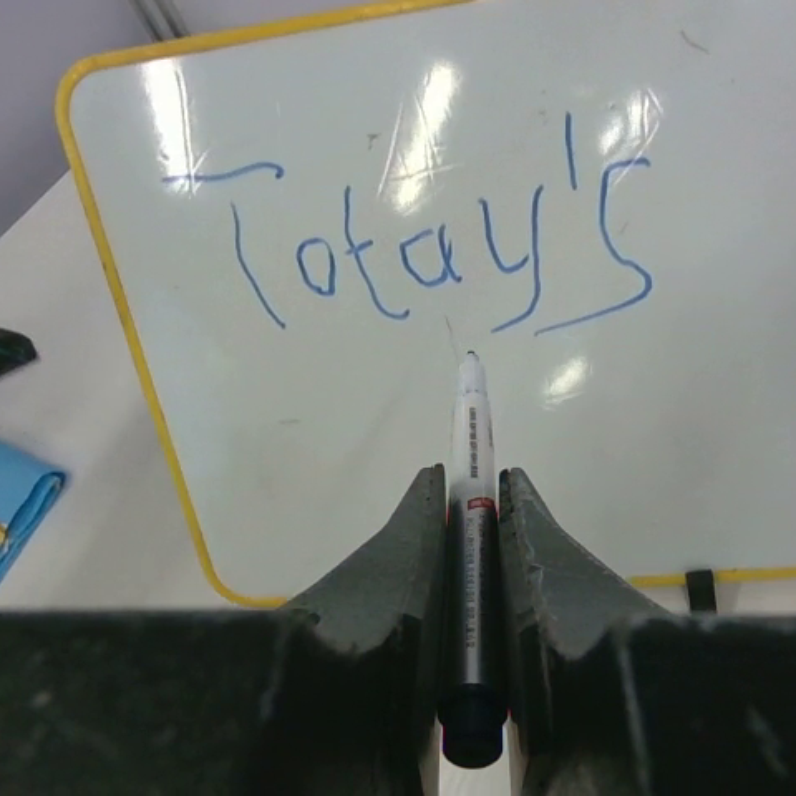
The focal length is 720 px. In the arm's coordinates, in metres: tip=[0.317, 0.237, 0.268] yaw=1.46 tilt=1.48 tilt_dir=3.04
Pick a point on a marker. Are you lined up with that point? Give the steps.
Marker: pixel (473, 667)
Going straight down, the gripper lands at: (474, 481)
Gap right in the picture ≈ 0.007 m
Gap up in the picture ≈ -0.046 m
Picture right, in the arm's axes = (cos(yaw), sin(yaw)) = (cos(1.46), sin(1.46)) = (0.111, 0.994)
Picture up, in the arm's axes = (-sin(yaw), cos(yaw)) = (-0.994, 0.111)
Move = gap right * picture right + gap up * picture up = 0.007 * (0.111, 0.994) + (-0.046) * (-0.994, 0.111) = (0.047, 0.002) m
Goal = tip + move = (0.317, 0.237) + (0.047, 0.002) = (0.364, 0.239) m
Distance to move = sqrt(0.047^2 + 0.002^2) = 0.047 m
Lined up (within 0.02 m)? 0.047 >= 0.02, so no
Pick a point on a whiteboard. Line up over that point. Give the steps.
Whiteboard: pixel (566, 186)
Going straight down, the gripper lands at: (474, 481)
Gap right in the picture ≈ 0.026 m
Gap up in the picture ≈ 0.167 m
Picture right, in the arm's axes = (cos(yaw), sin(yaw)) = (cos(1.46), sin(1.46)) = (0.111, 0.994)
Picture up, in the arm's axes = (-sin(yaw), cos(yaw)) = (-0.994, 0.111)
Move = gap right * picture right + gap up * picture up = 0.026 * (0.111, 0.994) + 0.167 * (-0.994, 0.111) = (-0.163, 0.044) m
Goal = tip + move = (0.317, 0.237) + (-0.163, 0.044) = (0.154, 0.281) m
Distance to move = sqrt((-0.163)^2 + 0.044^2) = 0.169 m
Already lined up (within 0.02 m)? 0.169 >= 0.02, so no
